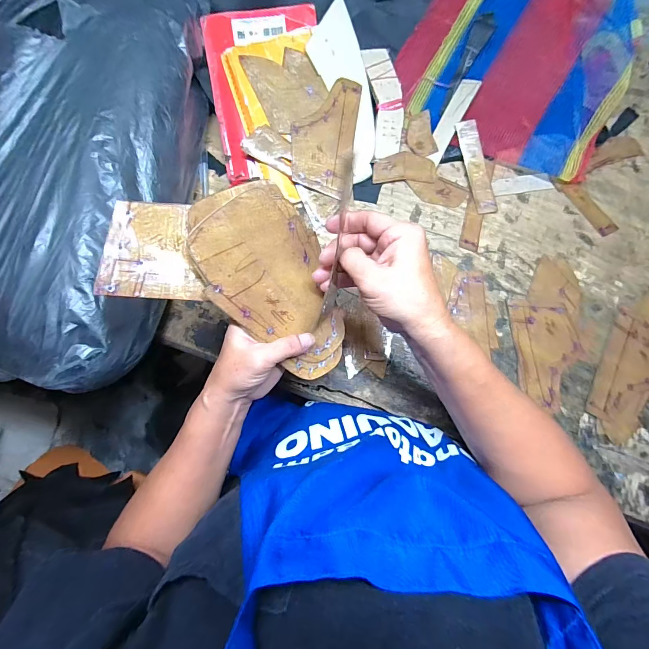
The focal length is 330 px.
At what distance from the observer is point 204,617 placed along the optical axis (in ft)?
0.554

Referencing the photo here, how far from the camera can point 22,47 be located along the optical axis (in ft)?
1.115

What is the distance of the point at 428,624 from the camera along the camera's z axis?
0.173 m

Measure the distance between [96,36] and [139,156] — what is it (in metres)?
0.129

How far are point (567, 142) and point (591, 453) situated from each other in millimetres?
394

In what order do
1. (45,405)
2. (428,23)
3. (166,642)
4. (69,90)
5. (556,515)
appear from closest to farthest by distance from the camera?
(166,642)
(556,515)
(69,90)
(428,23)
(45,405)

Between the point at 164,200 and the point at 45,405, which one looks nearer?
the point at 164,200

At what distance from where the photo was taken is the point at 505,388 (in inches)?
10.32

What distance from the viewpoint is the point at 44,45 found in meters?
0.347

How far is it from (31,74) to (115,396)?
0.955 metres

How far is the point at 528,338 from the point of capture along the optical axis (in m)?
0.413

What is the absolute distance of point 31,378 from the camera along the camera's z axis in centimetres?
36.3

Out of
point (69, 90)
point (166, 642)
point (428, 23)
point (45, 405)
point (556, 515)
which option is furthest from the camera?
point (45, 405)

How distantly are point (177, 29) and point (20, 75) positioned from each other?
0.171 metres

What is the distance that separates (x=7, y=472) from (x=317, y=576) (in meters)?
1.104

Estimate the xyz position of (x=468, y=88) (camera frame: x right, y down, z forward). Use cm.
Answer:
(19.2, -31.5, 44.7)

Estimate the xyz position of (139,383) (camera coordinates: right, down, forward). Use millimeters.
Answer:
(-620, 199, 1120)

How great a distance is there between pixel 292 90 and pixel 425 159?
0.194 meters

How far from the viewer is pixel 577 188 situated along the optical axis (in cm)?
44.0

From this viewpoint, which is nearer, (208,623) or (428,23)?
(208,623)

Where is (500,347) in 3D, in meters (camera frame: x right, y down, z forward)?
(0.220, 0.028, 0.417)

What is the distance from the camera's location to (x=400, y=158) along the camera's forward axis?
1.484 feet

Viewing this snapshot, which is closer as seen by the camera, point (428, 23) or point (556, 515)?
point (556, 515)
